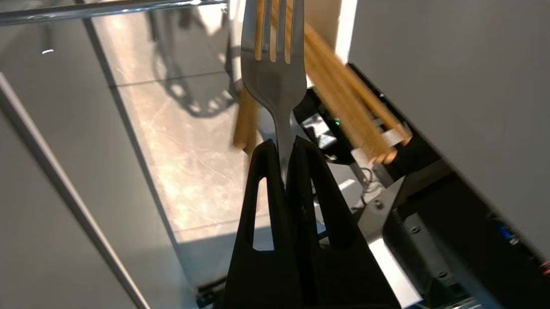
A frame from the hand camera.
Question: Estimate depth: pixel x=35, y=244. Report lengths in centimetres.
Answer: approximately 36.0 centimetres

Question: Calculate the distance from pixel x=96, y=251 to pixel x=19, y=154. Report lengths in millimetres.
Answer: approximately 222 millimetres

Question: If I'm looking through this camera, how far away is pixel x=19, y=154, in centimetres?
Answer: approximately 35.9 centimetres

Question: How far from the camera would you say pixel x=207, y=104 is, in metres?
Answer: approximately 0.944 metres

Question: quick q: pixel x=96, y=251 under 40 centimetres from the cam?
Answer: no

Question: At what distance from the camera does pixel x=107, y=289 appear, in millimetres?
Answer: approximately 526 millimetres

